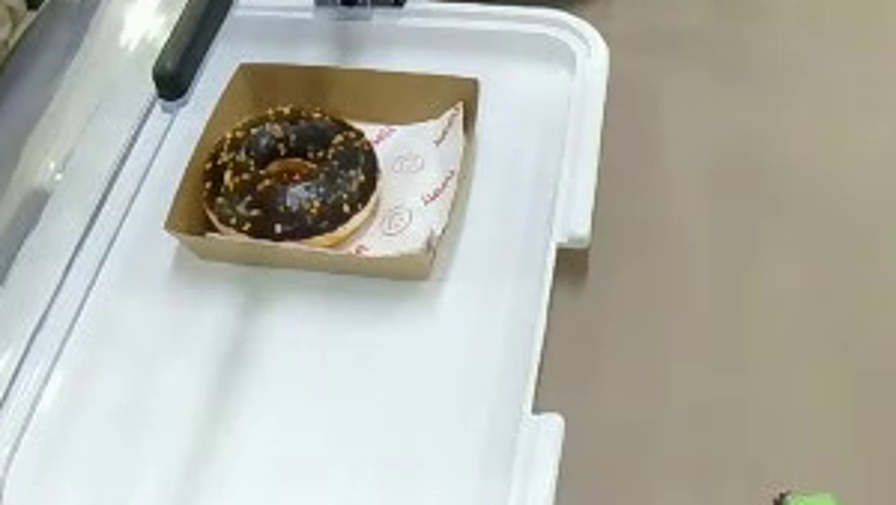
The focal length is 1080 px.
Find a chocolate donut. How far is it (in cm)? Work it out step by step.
Location: (294, 174)
Edges: (204, 176), (377, 176)
Apparent size = 377 − 204 = 173 px
Physical size ≈ 9.1 cm
Distance from the camera = focal length × physical size / apparent size = 1080 × 9.1 / 173 = 56.8 cm
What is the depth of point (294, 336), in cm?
52.4
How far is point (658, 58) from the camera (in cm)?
63.7
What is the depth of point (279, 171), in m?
0.563
